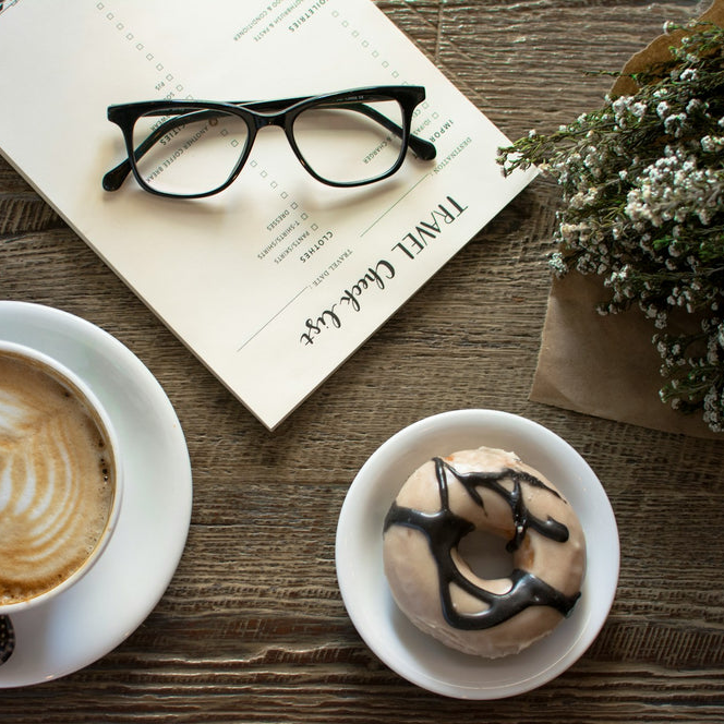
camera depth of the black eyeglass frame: 478 mm.
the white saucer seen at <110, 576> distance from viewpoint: 461 mm.
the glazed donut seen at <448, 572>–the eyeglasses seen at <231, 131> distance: 211 mm.
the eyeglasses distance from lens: 489 mm.
